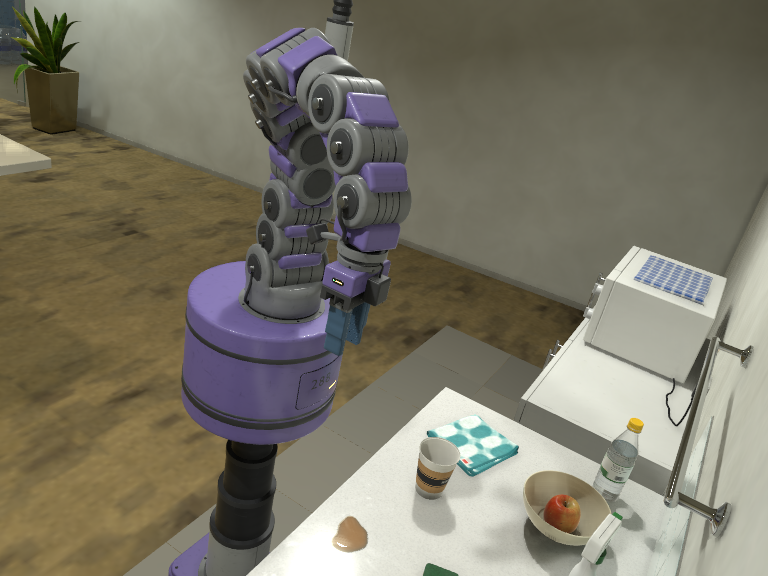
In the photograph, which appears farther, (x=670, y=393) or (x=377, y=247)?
(x=670, y=393)

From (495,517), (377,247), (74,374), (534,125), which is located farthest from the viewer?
(534,125)

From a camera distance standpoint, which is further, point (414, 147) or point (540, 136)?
point (414, 147)

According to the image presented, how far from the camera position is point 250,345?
121.4 cm

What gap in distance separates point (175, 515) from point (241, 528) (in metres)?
0.925

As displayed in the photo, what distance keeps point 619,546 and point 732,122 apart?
3.338m

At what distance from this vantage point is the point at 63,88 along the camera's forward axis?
5763mm

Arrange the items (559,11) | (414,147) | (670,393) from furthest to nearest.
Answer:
(414,147)
(559,11)
(670,393)

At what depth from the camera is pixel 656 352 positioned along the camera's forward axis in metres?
2.168

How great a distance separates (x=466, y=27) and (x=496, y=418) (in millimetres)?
3399

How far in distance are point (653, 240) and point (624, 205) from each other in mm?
303

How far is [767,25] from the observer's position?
143.34 inches

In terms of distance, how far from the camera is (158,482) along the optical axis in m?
2.476

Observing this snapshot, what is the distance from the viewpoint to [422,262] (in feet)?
15.988

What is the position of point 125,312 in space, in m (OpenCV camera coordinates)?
(-1.403, 0.133, 3.483)

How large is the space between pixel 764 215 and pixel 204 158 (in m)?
4.426

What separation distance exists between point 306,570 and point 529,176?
3.757 m

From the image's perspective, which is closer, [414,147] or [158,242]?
[158,242]

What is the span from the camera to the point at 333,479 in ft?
8.756

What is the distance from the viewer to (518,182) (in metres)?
4.553

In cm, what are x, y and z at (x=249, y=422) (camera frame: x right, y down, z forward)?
(-27.1, 27.1, 129.5)

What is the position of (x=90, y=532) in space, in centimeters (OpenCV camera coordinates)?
(-101.6, 84.6, 222.1)

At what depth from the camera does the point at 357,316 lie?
0.931 meters
